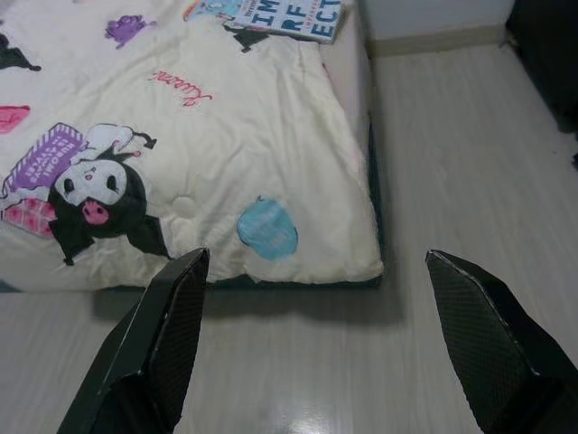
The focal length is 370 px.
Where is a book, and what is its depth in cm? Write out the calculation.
Location: (312, 20)
Opposite edges: (235, 21), (338, 21)
Size in the image = 338 − 235 = 103 px
True size ≈ 20.0 cm
Distance = focal length × true size ÷ size in the image = 370 × 20.0 ÷ 103 = 71.8 cm
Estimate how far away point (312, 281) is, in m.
0.54
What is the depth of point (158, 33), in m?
0.74
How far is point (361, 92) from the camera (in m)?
0.65
